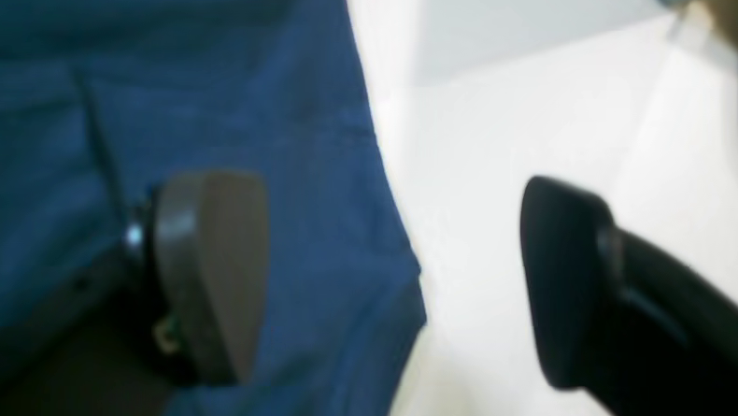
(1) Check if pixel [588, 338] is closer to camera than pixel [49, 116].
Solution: yes
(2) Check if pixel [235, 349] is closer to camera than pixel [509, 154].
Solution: yes
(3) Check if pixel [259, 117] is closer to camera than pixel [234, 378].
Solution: no
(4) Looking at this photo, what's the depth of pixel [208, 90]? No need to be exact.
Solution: 196 mm
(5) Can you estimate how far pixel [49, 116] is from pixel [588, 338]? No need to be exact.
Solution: 181 mm
